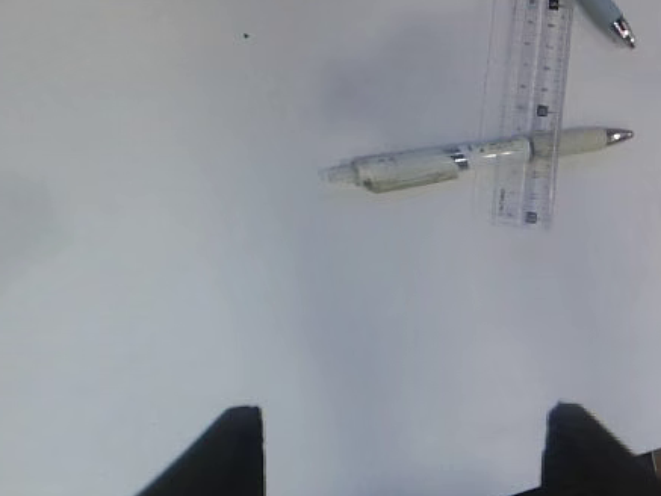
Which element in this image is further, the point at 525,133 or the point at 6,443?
the point at 525,133

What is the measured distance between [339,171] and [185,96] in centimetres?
7.3

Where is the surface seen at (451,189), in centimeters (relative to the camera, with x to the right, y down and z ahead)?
(5.6, -2.7, 34.2)

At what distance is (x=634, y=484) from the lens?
8.8 centimetres

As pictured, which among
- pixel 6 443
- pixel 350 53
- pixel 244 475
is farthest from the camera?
pixel 350 53

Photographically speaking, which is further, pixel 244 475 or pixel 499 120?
pixel 499 120

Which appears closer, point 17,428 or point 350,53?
point 17,428

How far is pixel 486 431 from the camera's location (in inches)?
13.42

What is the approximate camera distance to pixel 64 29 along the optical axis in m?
0.324

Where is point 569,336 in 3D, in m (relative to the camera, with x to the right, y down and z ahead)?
(0.114, 0.042, 0.348)

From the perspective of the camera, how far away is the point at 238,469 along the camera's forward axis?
10.2 centimetres

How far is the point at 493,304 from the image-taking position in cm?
34.3

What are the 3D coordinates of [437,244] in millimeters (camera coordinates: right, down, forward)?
(50, -2, 341)

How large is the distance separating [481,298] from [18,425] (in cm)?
20.4

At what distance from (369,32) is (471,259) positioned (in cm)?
11.4

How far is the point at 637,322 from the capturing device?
1.158 feet

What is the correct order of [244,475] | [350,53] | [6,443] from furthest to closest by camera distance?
[350,53] > [6,443] > [244,475]

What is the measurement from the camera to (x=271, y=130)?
1.093 feet

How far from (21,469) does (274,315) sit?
118mm

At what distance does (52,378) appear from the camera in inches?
12.51

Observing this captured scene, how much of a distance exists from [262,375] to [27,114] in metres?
0.145

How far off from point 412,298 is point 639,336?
0.116m

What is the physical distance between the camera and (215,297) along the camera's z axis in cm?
32.7
